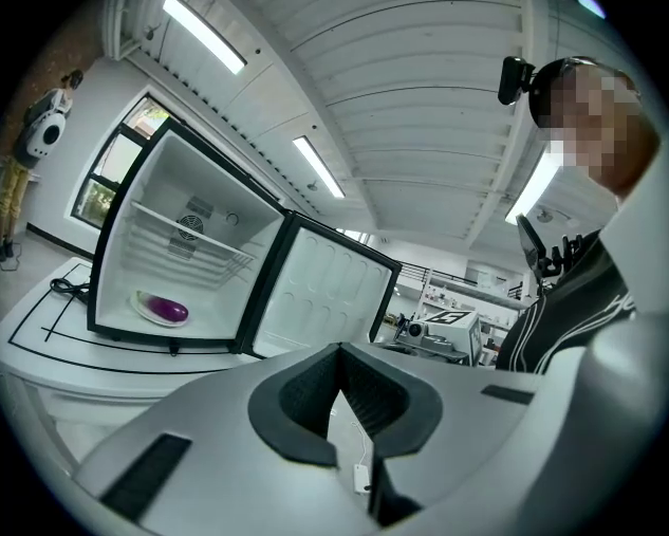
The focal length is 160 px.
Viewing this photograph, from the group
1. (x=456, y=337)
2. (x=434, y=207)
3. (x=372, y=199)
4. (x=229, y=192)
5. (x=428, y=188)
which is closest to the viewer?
(x=456, y=337)

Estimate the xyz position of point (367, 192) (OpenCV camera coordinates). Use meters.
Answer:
(0.594, -1.368, 2.709)

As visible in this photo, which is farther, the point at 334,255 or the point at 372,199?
the point at 372,199

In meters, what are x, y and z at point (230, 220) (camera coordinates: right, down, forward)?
(-0.390, -0.179, 0.528)

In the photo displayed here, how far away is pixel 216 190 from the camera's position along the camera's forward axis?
387mm

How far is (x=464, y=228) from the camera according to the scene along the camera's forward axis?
7.917ft

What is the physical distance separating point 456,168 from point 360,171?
1.391 meters

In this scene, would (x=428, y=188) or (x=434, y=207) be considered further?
(x=434, y=207)

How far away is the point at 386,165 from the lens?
1.973 meters

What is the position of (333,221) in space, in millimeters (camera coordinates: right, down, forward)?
(-29, -1254, 4191)

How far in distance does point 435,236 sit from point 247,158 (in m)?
4.121

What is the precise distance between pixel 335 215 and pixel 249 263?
3986 millimetres

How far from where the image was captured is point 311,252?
484 millimetres

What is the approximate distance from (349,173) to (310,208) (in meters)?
2.255

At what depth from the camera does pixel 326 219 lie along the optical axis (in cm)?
435.6

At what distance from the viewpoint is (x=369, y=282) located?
532mm

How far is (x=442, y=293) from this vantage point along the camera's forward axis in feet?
7.626

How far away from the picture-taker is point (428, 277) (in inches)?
94.67

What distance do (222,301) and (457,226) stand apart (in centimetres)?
343.9

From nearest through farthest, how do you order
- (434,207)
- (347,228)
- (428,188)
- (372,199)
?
(428,188)
(434,207)
(372,199)
(347,228)

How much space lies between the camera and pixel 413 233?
3.198 metres

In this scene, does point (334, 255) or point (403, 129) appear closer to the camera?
point (334, 255)

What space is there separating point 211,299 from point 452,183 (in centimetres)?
260.4
